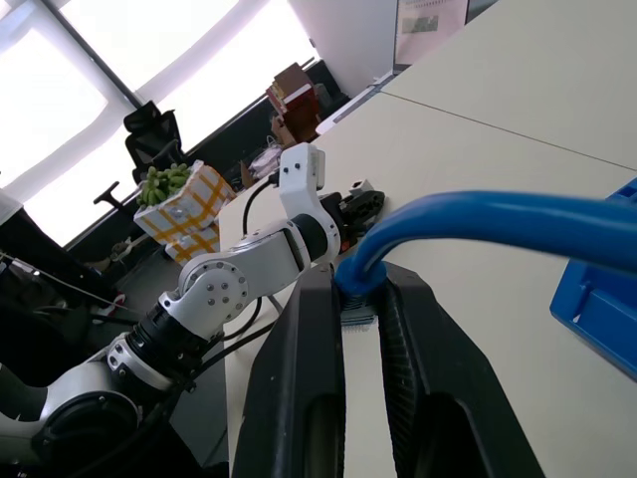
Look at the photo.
> What is the distance between the camera and the spot at pixel 537,126?
(A) 40cm
(B) 76cm
(A)
> What's the length of the vector from the spot at pixel 148,376 to the spot at pixel 405,218?
(A) 31cm
(B) 54cm
(A)
> Depth of the spot at pixel 332,239 minus depth of the spot at pixel 148,376?
(A) 7cm
(B) 11cm
(A)
> How far would I have to move to get from the spot at pixel 537,126 to the spot at pixel 126,446 in a straight line?
(A) 46cm
(B) 91cm
(A)
> Which has the larger depth value, the spot at pixel 126,446 or the spot at pixel 405,218?
(A) the spot at pixel 126,446
(B) the spot at pixel 405,218
(A)
